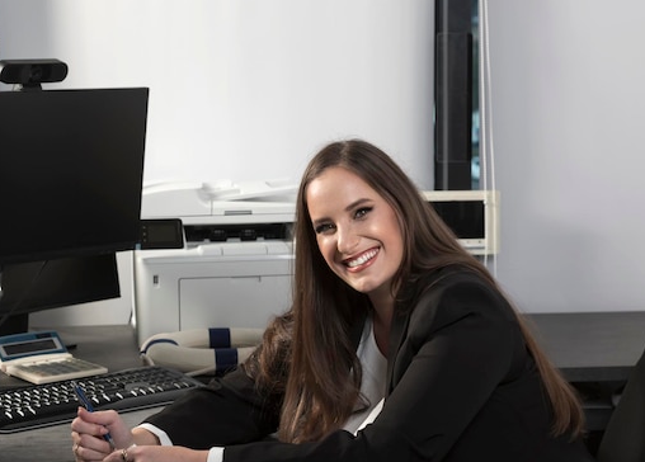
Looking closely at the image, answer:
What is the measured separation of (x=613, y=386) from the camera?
292 cm

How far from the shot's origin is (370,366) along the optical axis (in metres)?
2.04

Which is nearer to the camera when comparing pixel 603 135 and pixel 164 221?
pixel 164 221

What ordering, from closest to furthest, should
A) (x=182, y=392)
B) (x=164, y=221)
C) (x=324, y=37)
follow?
(x=182, y=392), (x=164, y=221), (x=324, y=37)

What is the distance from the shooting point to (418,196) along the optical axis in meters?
1.97

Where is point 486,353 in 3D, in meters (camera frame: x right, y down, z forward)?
(0.25, 0.19, 1.76)

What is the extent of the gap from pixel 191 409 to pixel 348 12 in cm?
166

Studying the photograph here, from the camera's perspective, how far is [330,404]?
77.1 inches

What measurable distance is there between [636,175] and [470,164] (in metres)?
0.54

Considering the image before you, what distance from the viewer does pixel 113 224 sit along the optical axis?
240 cm

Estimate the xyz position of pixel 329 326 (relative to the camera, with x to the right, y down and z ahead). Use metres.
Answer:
(0.01, 0.17, 2.03)

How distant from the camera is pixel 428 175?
3.37 m

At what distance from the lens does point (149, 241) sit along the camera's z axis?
2.77 m

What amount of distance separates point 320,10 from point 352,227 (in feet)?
4.90

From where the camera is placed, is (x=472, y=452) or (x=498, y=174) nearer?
(x=472, y=452)

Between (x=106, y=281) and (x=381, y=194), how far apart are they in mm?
997

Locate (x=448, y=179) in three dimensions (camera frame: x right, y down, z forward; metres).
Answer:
(0.36, -0.15, 3.28)

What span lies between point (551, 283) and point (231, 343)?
1.20m

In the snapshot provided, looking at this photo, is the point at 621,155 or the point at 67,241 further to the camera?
the point at 621,155

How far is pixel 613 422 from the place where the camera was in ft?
7.23

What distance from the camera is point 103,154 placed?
2355 mm

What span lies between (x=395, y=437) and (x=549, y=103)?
1.93m

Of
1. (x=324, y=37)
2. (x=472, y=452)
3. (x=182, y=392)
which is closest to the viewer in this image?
(x=472, y=452)
